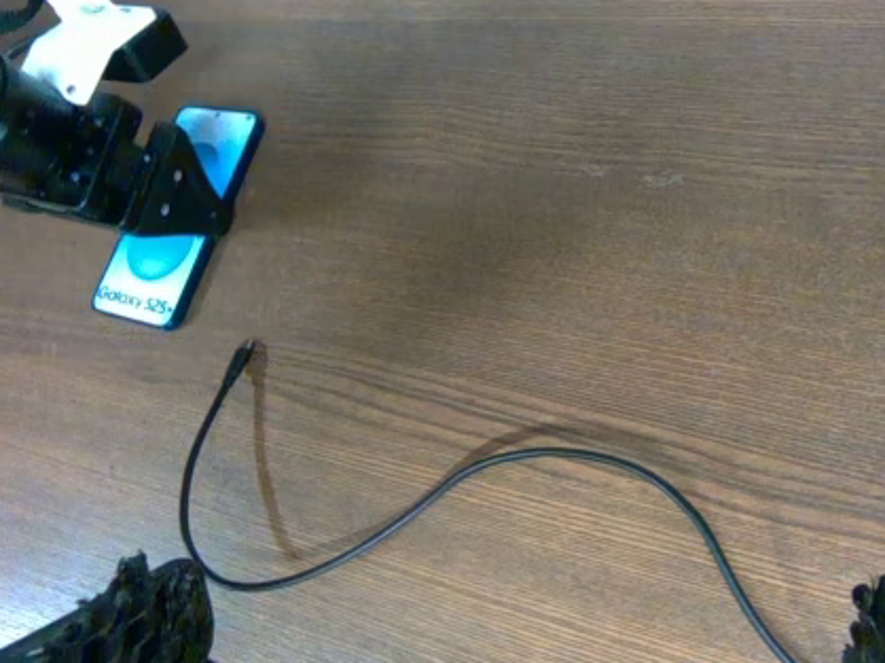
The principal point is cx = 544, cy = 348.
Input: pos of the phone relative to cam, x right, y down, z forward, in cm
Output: (-25.3, -5.5, 44.7)
